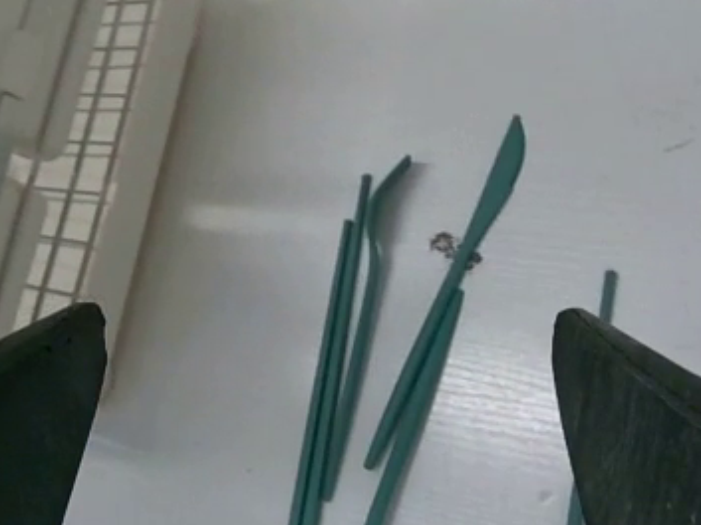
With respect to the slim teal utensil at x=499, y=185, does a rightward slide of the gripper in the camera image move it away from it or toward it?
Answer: Toward it
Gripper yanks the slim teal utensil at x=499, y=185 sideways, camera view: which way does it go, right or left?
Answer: Left
